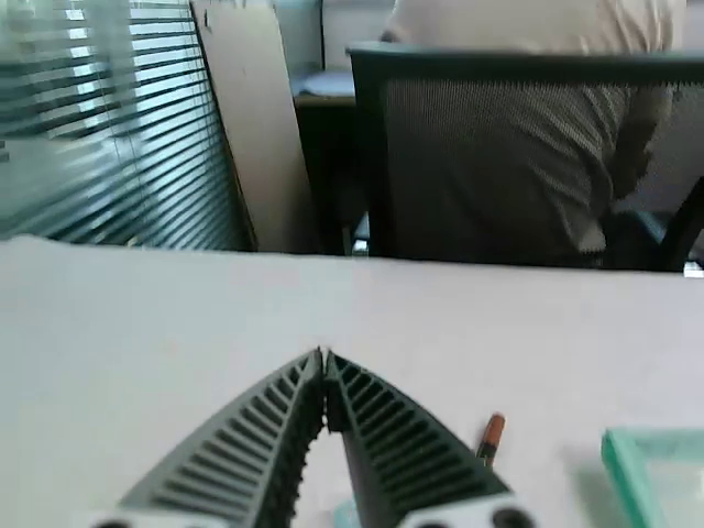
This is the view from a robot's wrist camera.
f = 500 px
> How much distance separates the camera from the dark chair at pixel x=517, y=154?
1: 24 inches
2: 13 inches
1
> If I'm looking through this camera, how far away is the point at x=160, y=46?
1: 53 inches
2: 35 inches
2
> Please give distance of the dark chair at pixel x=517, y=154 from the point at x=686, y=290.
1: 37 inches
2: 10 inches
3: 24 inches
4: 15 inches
2
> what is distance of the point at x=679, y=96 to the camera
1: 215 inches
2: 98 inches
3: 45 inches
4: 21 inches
4
